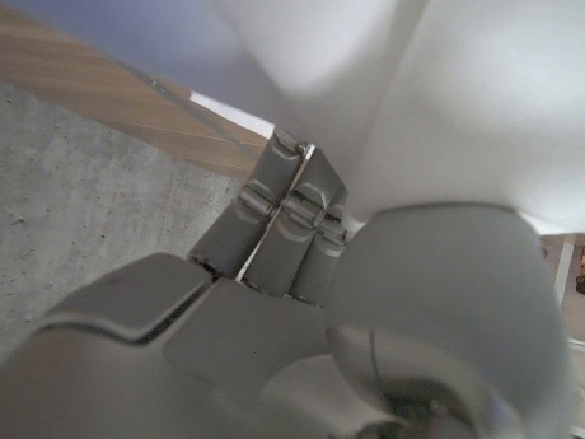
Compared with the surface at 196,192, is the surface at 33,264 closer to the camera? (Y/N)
Y
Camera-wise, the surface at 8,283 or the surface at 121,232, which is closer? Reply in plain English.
The surface at 8,283 sits closer.
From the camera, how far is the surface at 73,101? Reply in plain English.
Roughly 349mm.
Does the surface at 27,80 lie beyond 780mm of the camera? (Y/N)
N
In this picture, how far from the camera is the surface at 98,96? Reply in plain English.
Roughly 306mm from the viewpoint.
